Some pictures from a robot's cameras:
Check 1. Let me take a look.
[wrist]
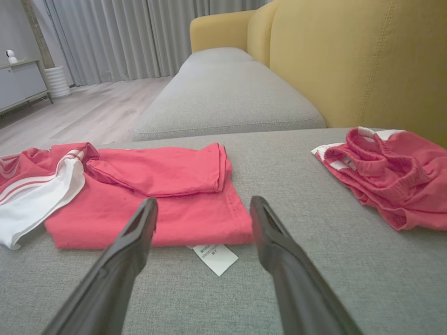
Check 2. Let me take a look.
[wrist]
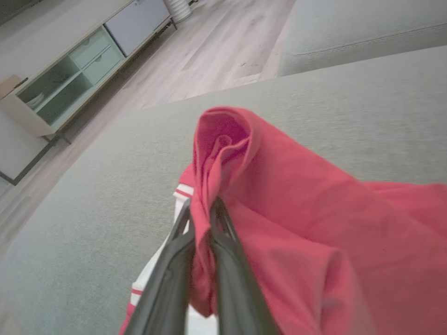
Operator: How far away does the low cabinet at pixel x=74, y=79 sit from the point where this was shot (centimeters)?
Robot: The low cabinet at pixel x=74, y=79 sits about 187.3 cm away.
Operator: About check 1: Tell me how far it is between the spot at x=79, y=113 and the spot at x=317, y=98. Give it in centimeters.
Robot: Best guess: 220.6 cm.
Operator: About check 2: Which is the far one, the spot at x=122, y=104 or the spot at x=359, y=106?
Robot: That would be the spot at x=122, y=104.
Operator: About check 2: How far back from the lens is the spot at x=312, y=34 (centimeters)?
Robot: About 49.2 cm from the camera.
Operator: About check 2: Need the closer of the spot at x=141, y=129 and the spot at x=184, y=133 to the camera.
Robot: The spot at x=184, y=133.
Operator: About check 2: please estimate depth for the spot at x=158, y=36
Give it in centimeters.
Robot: Roughly 296.9 cm.
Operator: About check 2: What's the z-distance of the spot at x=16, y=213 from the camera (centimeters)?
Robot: Roughly 137.3 cm.
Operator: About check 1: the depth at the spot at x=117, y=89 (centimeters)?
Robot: The depth is 298.0 cm.
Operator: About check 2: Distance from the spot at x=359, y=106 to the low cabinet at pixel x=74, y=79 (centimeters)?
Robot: Close to 225.3 cm.
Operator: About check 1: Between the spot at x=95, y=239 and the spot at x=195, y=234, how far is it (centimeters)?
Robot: Straight line: 9.8 cm.
